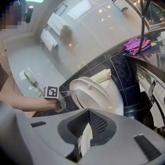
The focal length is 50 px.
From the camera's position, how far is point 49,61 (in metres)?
0.69

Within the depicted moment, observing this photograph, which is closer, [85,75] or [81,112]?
[81,112]

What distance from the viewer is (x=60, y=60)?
61.3cm

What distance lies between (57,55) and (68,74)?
0.30m

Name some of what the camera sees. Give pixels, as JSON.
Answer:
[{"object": "seat", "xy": [92, 96]}]

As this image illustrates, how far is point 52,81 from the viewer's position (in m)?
0.65

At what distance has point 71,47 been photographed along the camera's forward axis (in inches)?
18.04

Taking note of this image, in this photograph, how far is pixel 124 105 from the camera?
0.57 metres

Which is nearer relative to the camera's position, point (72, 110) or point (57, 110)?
point (57, 110)

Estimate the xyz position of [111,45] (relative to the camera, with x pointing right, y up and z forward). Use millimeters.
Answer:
(231, 312, 306)

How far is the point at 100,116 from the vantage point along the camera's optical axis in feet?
0.22

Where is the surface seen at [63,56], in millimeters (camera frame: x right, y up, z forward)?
(-251, 325, 567)

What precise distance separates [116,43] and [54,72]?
32.84 inches

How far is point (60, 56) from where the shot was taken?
1.906 feet

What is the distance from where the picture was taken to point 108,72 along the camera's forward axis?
14.95 inches

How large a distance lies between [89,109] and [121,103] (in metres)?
0.50

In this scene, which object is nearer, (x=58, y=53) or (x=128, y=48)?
(x=128, y=48)

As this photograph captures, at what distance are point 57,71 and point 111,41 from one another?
794 mm
